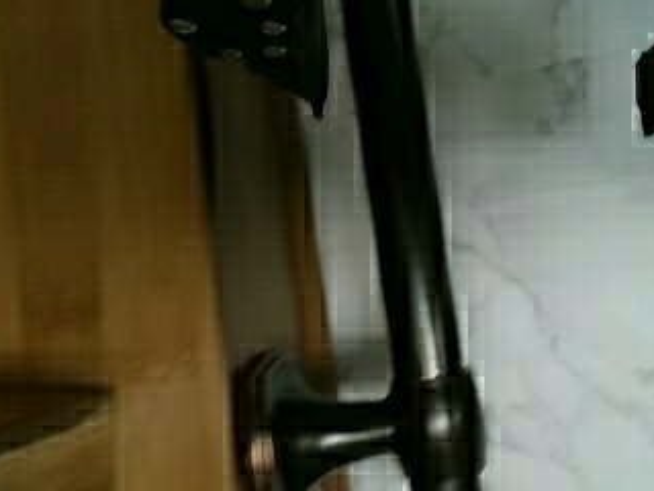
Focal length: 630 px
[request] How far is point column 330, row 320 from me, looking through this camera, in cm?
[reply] 26.7 cm.
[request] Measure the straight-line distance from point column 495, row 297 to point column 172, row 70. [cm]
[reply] 16.2 cm.
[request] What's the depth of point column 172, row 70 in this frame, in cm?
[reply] 15.1 cm.
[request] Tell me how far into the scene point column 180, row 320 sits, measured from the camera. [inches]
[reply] 5.8 in.
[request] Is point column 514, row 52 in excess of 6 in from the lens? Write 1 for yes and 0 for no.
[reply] 1
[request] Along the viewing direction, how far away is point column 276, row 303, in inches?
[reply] 8.4 in.
